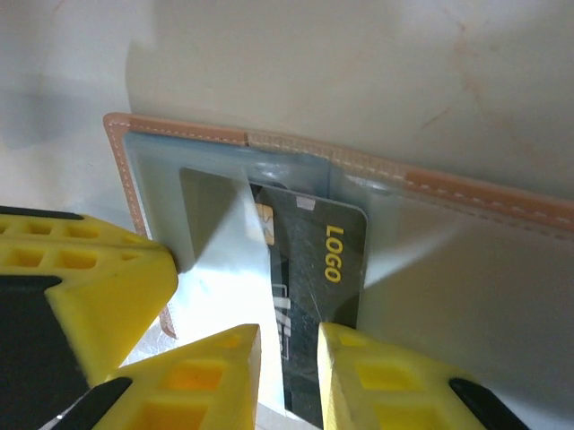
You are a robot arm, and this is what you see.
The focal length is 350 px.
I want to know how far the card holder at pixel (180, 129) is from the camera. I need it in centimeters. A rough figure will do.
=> Approx. 11 centimeters
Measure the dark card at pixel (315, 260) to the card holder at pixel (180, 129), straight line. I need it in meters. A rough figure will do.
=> Approx. 0.06 meters
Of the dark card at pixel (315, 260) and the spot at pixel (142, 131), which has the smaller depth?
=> The dark card at pixel (315, 260)
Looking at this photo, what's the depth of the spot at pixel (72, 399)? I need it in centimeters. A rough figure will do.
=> Approx. 10 centimeters
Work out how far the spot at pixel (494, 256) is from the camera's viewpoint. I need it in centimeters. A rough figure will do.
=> Approx. 7 centimeters
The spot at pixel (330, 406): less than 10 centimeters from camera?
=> Yes
